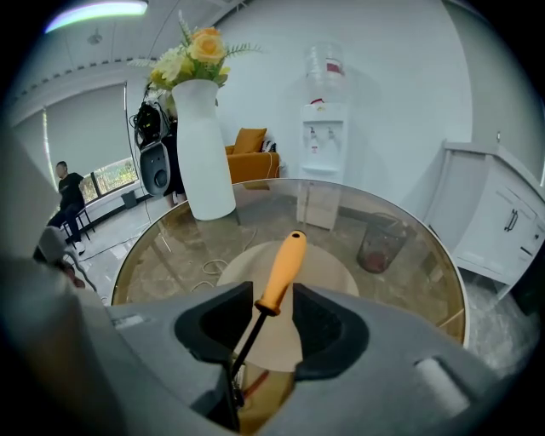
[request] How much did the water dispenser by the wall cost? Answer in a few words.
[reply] Can't tell from the photo.
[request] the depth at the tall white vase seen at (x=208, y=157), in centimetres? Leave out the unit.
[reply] 18.4
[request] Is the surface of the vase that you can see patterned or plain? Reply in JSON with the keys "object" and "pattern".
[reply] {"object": "vase", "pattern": "plain"}
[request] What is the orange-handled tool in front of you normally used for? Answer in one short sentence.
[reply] It is a screwdriver, normally used for turning screws.
